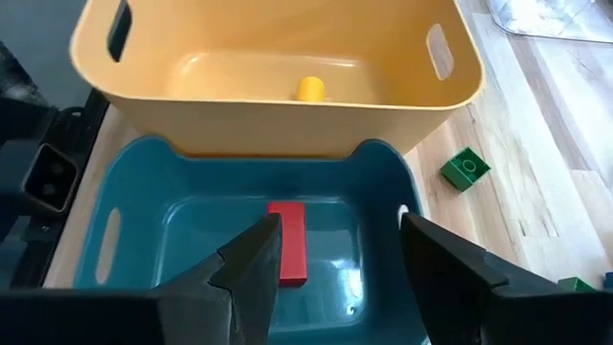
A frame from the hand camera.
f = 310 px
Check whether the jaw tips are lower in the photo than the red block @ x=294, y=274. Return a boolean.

False.

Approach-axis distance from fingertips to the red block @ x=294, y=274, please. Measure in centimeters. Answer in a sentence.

Ignoring sideways offset, the red block @ x=294, y=274 is ahead of the fingertips along the tool axis by 8.8 centimeters.

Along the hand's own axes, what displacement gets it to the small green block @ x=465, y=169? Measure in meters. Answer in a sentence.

Go 0.139 meters to the right, 0.046 meters down and 0.187 meters forward.

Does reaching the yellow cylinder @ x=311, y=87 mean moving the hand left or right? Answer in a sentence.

To reach the yellow cylinder @ x=311, y=87, the hand has to go left.

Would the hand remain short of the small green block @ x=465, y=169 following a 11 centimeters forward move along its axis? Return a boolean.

True

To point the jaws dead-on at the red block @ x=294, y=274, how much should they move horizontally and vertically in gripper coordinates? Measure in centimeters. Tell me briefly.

Go 2.3 centimeters to the left and 9.1 centimeters down.

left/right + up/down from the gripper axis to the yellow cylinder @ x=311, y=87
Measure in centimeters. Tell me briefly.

It's 1.0 centimeters to the left and 2.7 centimeters up.

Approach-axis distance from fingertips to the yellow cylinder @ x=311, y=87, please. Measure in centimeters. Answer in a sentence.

The approach-axis offset between the TCP and the yellow cylinder @ x=311, y=87 is 22.7 centimeters.

